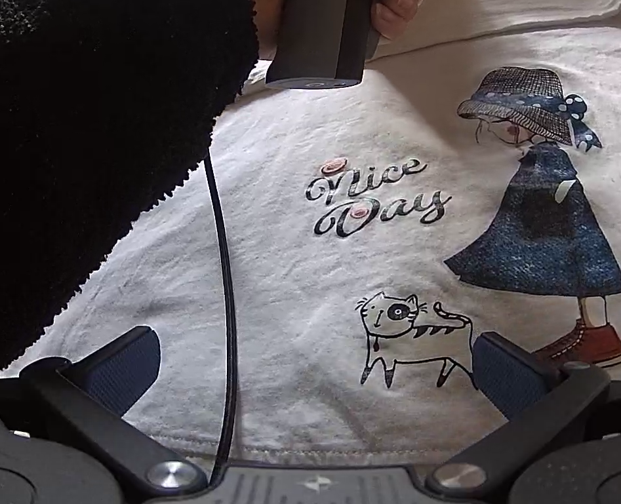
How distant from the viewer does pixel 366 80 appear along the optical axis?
1.015 ft

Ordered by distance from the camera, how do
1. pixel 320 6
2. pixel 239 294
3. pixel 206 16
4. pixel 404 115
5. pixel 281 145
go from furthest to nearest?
pixel 281 145
pixel 404 115
pixel 239 294
pixel 320 6
pixel 206 16

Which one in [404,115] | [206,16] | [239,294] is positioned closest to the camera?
[206,16]

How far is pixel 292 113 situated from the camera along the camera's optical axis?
31.9 cm

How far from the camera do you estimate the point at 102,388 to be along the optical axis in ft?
0.330

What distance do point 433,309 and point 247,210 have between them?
0.126 metres

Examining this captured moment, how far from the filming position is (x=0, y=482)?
5.0 cm

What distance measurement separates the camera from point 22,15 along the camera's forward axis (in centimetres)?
12.0

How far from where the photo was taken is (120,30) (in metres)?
0.139

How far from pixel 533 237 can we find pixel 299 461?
131 millimetres

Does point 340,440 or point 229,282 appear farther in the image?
point 229,282

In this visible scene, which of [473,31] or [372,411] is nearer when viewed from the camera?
[372,411]

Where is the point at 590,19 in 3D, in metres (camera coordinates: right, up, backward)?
(0.187, 0.153, -0.260)

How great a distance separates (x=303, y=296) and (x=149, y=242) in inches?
4.78

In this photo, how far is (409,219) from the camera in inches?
8.79

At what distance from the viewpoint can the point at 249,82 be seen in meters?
0.363

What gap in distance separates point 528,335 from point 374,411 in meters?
0.063

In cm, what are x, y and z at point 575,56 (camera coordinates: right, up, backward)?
(16.0, 11.6, -24.6)

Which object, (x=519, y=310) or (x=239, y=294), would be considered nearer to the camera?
(x=519, y=310)

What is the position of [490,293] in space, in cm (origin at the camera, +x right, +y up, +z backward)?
(7.1, -1.7, -18.4)

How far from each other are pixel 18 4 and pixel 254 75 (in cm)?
26.0

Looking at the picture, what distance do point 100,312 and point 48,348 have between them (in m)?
0.046

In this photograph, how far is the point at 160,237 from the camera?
0.288 m
